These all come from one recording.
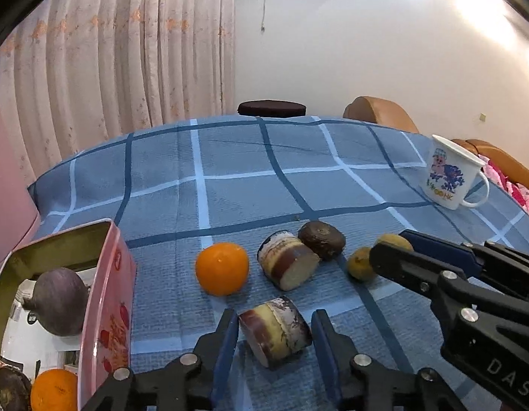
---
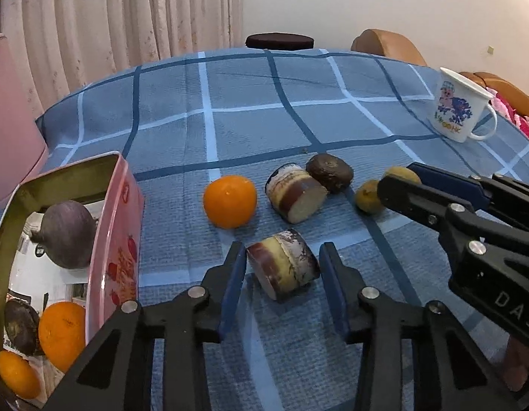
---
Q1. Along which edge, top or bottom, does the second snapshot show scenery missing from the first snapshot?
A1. bottom

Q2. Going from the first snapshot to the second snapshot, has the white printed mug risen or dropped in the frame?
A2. risen

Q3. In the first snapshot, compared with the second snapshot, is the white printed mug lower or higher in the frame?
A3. lower

